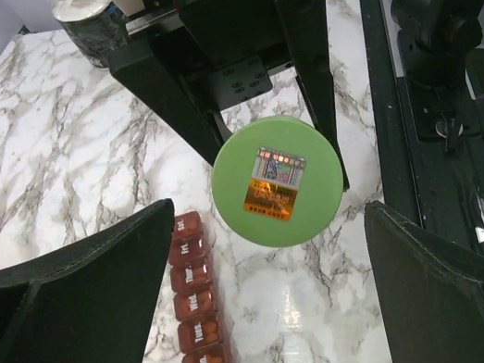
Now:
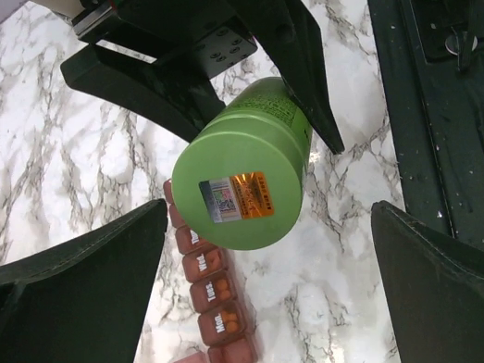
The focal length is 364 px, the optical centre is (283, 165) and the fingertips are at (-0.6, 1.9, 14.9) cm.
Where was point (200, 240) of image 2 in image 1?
[194, 279]
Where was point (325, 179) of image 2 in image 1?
[319, 234]
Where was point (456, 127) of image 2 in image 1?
[442, 200]
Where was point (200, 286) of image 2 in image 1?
[188, 326]
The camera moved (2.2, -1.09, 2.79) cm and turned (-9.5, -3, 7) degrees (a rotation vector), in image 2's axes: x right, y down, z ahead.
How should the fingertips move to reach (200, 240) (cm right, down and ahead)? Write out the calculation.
Match in image 1: (194, 279)
Lens distortion: small
With the camera's turn undone = (194, 279) rotated by (9.5, 3, -7) degrees = (227, 223)
Shift in x = 227 - 200 = 27 px
Pixels from centre = 227 - 283 = -56 px
Depth = (focal length · move right - pixels from centre · move ahead) / shift = (364 · 2.2 - (-56) · 2.79) / 27 = (800.8 - (-156.24)) / 27 = 957.04 / 27 = 35.4 cm
Right of the camera = (x - centre x) · depth / focal length = (200 - 283) · 35.4 / 364 = -8.1 cm
Down from the camera = (y - centre y) · depth / focal length = (240 - 165) · 35.4 / 364 = 7.3 cm
Offset = (right, down, depth) - fingertips = (-8.1, 7.3, 35.4) - (-0.6, 1.9, 14.9) = (-7.5, 5.4, 20.5) cm
Between the fingers? no
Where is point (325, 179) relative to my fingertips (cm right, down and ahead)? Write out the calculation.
Match in image 1: (319, 234)
Lens distortion: small
With the camera's turn undone = (319, 234) rotated by (9.5, 3, -7) degrees = (342, 167)
Shift in x = 342 - 325 = 17 px
Pixels from centre = 342 - 283 = 59 px
Depth = (focal length · move right - pixels from centre · move ahead) / shift = (364 · 2.2 - 59 · 2.79) / 17 = (800.8 - 164.61) / 17 = 636.19 / 17 = 37.4 cm
Right of the camera = (x - centre x) · depth / focal length = (325 - 283) · 37.4 / 364 = 4.3 cm
Down from the camera = (y - centre y) · depth / focal length = (179 - 165) · 37.4 / 364 = 1.4 cm
Offset = (right, down, depth) - fingertips = (4.3, 1.4, 37.4) - (-0.6, 1.9, 14.9) = (4.9, -0.5, 22.5) cm
Between the fingers? no
